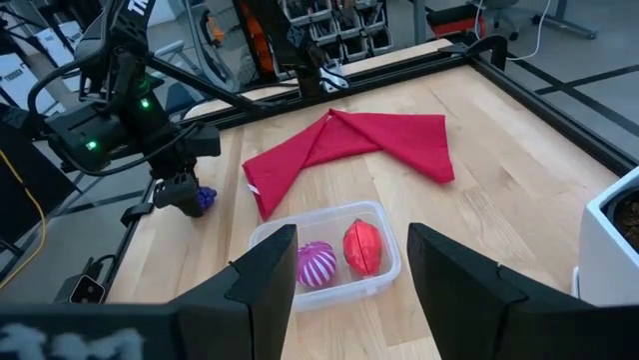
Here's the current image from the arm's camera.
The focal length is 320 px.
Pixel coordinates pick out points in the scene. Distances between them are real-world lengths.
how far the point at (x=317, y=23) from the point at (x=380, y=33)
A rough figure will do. around 0.5m
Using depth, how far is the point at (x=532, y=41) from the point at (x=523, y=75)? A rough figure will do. around 0.7m
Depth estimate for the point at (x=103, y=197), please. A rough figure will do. around 2.3m
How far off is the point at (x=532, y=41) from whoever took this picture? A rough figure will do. around 2.8m
